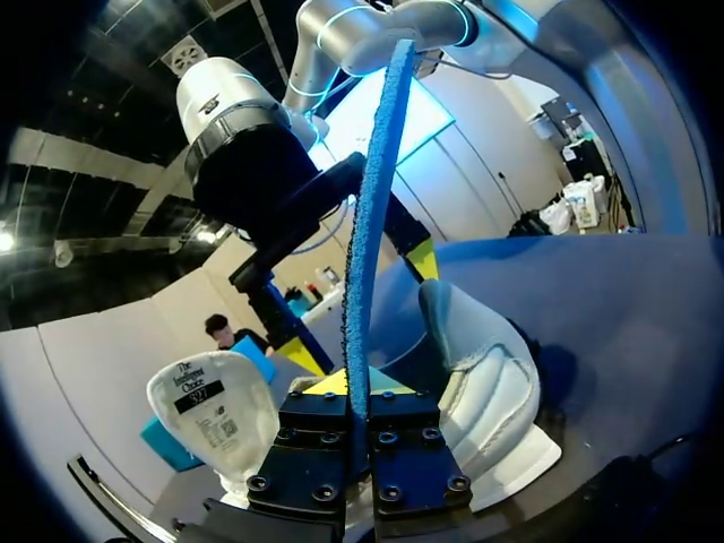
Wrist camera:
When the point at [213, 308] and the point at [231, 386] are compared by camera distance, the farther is the point at [213, 308].
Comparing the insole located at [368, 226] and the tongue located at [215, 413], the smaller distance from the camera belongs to the insole.
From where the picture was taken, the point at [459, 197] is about 6.5 feet away.
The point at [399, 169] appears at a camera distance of 6.4 feet.
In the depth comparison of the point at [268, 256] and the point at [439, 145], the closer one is the point at [268, 256].
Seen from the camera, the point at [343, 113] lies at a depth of 4.7 feet.
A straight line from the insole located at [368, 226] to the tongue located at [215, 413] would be 0.5 feet long.
